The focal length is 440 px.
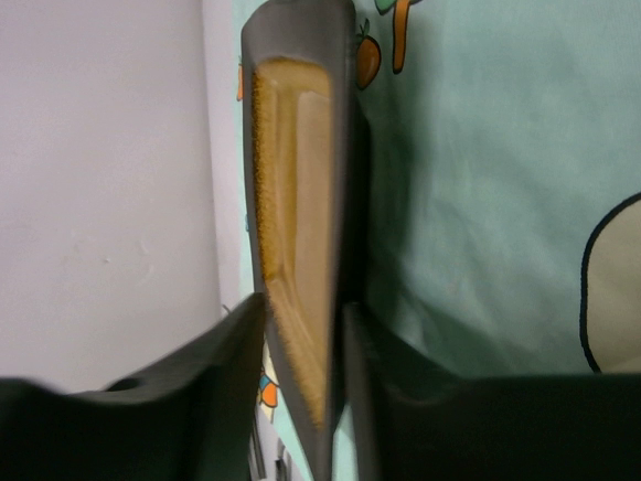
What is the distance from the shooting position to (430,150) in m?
0.126

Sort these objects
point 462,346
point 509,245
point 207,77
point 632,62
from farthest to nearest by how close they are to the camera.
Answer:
point 207,77 → point 462,346 → point 509,245 → point 632,62

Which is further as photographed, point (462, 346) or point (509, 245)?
point (462, 346)

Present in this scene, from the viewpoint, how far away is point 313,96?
19.3 centimetres

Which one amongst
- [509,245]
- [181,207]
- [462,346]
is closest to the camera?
[509,245]

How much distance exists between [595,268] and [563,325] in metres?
0.015

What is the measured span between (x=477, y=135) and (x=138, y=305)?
2.490 ft

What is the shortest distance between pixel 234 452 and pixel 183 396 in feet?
0.091

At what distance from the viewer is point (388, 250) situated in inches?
6.15

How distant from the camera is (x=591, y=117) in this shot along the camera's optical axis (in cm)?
7.8

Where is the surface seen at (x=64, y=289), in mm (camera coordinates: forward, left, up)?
(713, 423, -81)

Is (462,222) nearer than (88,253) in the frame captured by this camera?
Yes

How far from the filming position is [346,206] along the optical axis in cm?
13.9

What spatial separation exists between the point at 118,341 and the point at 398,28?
0.785 meters

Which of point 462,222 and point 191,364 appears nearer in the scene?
point 191,364

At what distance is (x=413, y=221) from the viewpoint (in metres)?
0.139

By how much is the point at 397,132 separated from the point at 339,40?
0.034 meters

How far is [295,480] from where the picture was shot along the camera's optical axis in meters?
0.370

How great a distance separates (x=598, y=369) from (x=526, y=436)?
0.062 meters

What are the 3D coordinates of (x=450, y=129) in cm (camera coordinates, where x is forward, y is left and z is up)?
(11.7, -3.5, 3.0)

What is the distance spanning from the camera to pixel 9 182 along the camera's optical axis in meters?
0.635

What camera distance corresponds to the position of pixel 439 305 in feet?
0.426

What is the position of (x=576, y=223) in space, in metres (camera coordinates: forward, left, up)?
(0.083, -0.049, 0.003)
